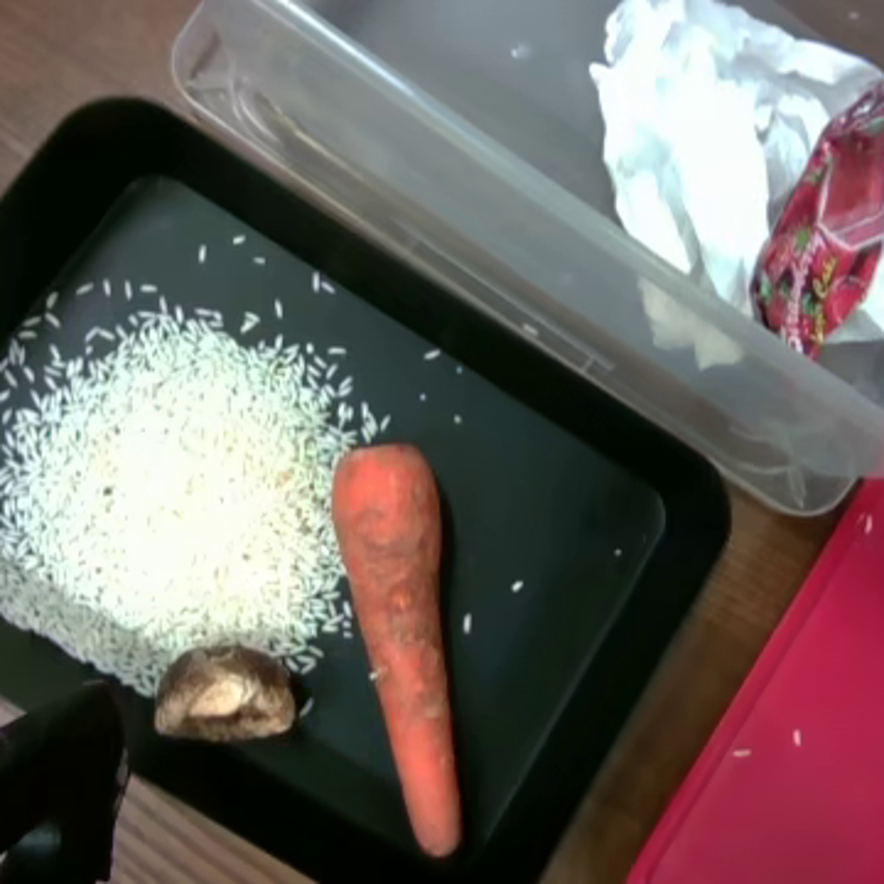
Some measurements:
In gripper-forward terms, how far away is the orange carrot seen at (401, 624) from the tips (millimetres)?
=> 147
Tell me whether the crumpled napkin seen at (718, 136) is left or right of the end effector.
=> right
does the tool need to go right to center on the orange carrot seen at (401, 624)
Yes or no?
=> no
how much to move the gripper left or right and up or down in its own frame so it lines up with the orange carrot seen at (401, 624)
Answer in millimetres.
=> left: 40, down: 103
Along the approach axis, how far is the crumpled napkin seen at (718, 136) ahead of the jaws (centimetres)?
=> 24.4
